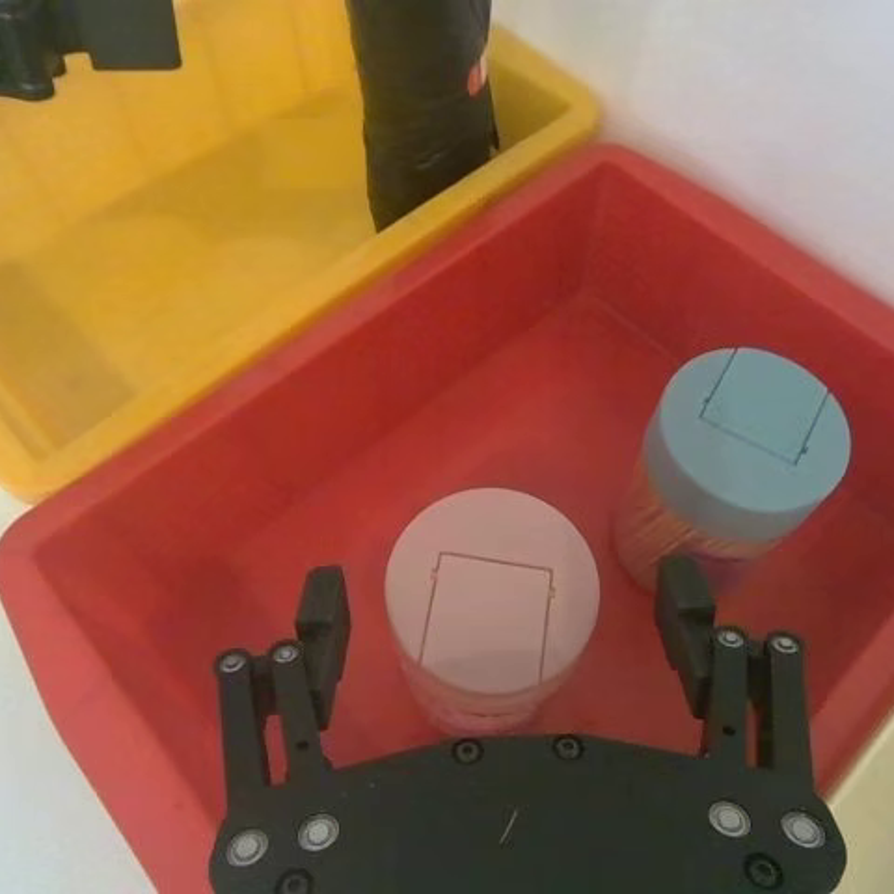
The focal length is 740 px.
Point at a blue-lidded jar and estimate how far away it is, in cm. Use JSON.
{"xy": [747, 438], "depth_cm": 18.6}
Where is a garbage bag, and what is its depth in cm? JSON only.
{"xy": [418, 94], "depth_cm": 23.8}
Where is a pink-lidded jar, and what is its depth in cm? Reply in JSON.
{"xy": [488, 598], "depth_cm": 16.4}
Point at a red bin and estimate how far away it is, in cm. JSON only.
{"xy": [211, 501], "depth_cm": 22.8}
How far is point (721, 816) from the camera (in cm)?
9.8
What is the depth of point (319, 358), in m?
0.22
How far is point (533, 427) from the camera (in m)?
0.28
